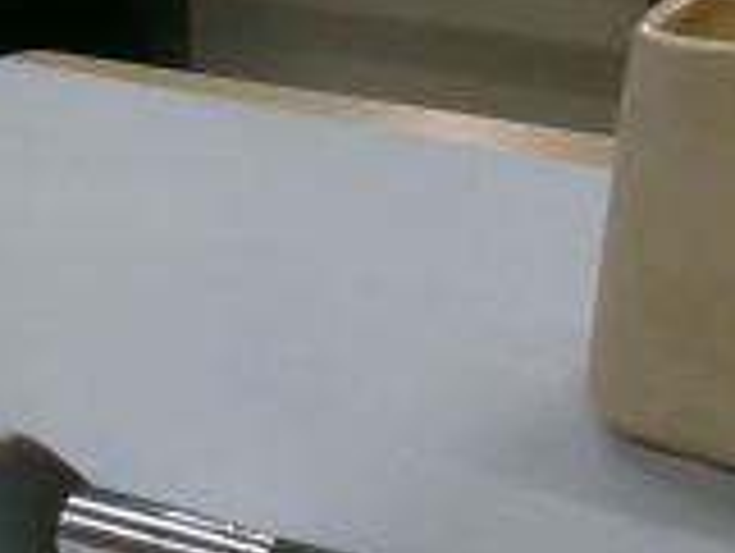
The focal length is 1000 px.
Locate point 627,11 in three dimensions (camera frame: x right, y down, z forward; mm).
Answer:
(373, -380, 1513)

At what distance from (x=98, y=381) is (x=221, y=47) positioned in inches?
63.93

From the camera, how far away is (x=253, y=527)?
0.797 feet

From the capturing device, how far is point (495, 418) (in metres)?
0.285

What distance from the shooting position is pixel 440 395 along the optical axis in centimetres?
29.6

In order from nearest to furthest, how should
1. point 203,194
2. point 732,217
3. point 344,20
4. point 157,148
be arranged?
point 732,217 < point 203,194 < point 157,148 < point 344,20

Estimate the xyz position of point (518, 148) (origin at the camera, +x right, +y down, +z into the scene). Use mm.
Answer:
(78, -66, 537)

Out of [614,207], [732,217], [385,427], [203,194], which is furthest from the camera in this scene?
[203,194]

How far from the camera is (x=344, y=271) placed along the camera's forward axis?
369mm

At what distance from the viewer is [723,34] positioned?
0.284m

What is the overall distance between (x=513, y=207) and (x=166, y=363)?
0.575ft

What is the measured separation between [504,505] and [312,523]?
0.049 meters

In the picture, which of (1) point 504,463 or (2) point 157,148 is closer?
(1) point 504,463

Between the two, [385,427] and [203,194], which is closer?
[385,427]

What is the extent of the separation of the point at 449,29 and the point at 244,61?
0.405 meters

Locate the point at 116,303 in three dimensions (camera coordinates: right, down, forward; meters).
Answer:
(-0.090, 0.010, 0.348)

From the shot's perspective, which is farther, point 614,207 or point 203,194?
point 203,194

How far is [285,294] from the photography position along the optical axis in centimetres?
35.4

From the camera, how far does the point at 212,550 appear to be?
0.213 meters

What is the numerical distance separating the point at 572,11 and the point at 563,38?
4.2 centimetres

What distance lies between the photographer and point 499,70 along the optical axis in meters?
1.635

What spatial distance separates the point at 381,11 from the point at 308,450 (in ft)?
4.898

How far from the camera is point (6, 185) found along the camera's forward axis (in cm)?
45.1
